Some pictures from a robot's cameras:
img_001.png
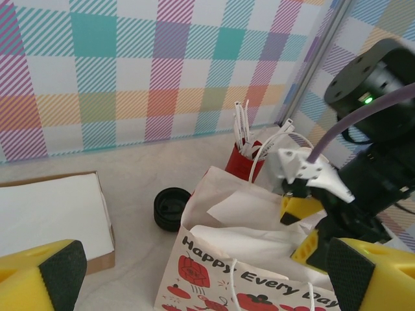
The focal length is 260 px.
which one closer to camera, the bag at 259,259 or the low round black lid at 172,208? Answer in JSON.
{"result": "bag"}
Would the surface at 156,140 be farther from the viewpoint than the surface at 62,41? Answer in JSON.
{"result": true}
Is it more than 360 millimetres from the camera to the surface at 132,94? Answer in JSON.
{"result": true}
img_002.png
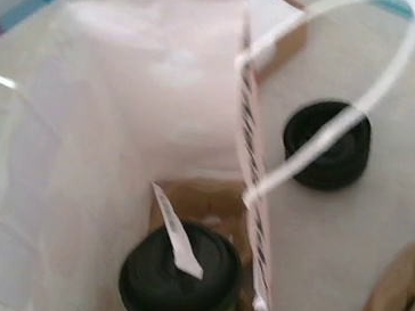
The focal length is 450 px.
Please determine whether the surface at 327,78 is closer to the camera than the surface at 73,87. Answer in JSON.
{"result": false}
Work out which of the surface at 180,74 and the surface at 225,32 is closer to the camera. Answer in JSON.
{"result": "surface at 225,32"}
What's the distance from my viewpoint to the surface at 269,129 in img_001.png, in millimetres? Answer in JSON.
{"result_mm": 1021}
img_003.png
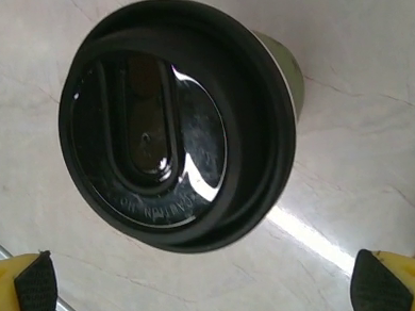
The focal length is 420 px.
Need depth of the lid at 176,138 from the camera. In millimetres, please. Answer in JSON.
{"result_mm": 128}
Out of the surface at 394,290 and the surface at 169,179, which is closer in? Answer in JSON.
{"result": "surface at 394,290"}
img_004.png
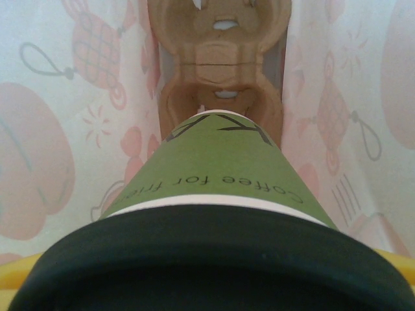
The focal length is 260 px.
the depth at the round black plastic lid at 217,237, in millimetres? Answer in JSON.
{"result_mm": 43}
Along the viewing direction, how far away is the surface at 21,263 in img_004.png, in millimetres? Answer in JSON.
{"result_mm": 72}
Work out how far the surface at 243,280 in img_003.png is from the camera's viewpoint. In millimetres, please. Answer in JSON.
{"result_mm": 287}
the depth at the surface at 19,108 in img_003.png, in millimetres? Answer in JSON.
{"result_mm": 314}
